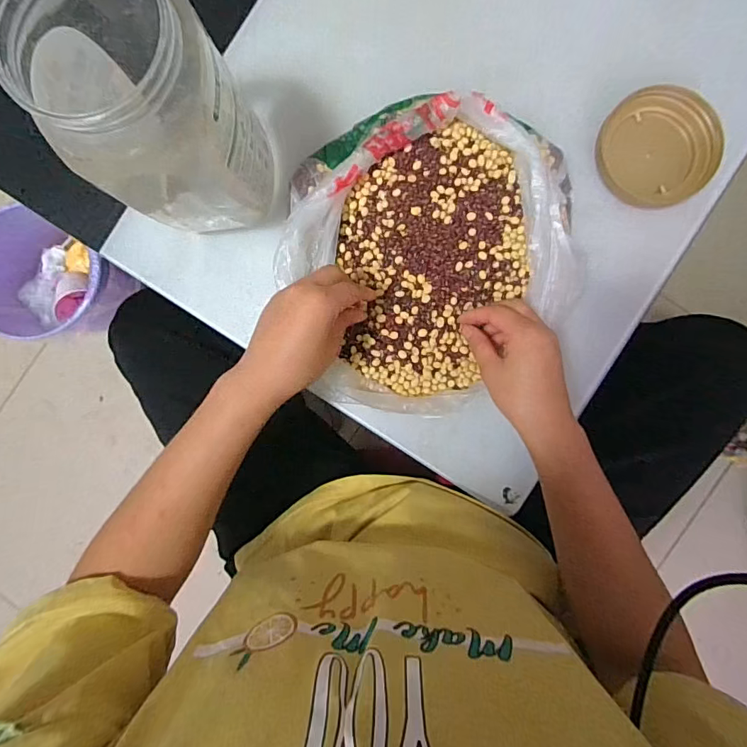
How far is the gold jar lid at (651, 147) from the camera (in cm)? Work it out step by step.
Edge pixels: (595, 147), (724, 147)
Physical size ≈ 12.7 cm
Size in the image = 724 - 595 = 129 px
Focal length ≈ 460 px
Distance = focal length · physical size / size in the image = 460 · 12.7 / 129 = 45.3 cm
